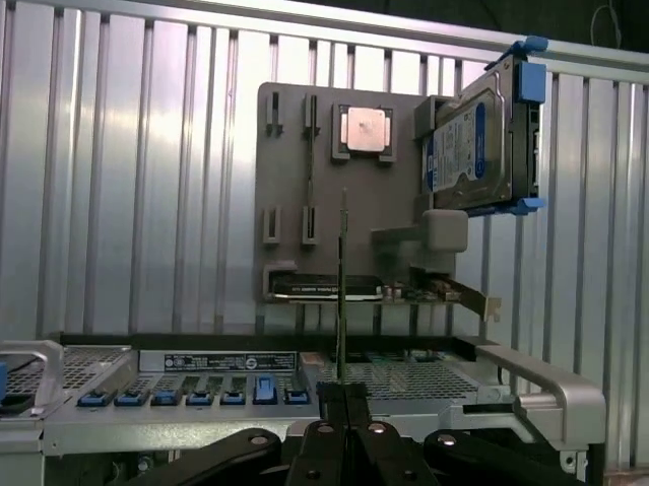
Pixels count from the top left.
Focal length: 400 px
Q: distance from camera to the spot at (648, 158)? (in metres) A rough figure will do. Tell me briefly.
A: Estimated at 0.48 m.
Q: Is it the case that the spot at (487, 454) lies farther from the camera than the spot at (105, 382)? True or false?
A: false
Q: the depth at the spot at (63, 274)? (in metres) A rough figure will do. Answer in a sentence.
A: The depth is 0.37 m.
